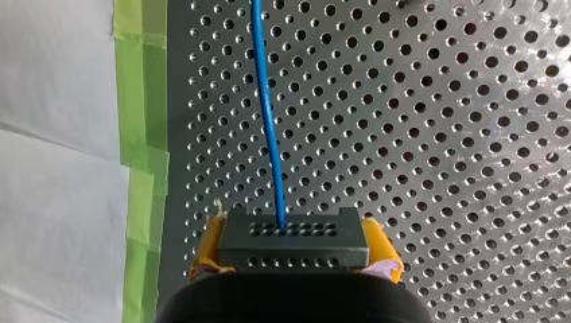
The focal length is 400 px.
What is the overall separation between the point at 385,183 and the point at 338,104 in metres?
0.077

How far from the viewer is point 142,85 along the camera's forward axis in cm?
36.6

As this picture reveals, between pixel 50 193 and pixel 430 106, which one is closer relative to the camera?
pixel 430 106

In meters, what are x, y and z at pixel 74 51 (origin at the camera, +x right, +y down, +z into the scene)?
(-0.194, -0.111, 0.372)

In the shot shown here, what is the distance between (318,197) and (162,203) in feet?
0.522

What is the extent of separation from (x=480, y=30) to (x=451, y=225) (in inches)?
6.02

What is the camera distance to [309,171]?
35.3 centimetres

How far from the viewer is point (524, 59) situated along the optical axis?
11.19 inches

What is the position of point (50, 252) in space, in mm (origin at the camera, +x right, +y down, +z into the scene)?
(-280, 94, 482)

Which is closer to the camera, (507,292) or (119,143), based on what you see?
(507,292)

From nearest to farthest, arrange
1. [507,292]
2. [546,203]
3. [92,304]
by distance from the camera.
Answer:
[546,203], [507,292], [92,304]

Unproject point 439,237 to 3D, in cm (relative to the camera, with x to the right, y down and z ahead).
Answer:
(12.9, 5.5, 34.4)

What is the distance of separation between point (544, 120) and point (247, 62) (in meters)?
0.228

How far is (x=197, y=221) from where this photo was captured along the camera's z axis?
15.77 inches

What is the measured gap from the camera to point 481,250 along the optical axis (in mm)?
338

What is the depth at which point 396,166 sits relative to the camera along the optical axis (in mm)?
333

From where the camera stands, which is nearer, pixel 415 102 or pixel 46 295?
pixel 415 102

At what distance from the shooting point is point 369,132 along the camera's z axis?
1.077 ft

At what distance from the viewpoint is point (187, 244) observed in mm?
413

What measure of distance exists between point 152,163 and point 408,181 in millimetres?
237

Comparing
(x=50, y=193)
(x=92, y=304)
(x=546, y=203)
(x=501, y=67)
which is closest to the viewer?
(x=501, y=67)

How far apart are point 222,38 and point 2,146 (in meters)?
0.284

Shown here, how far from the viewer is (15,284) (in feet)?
1.748
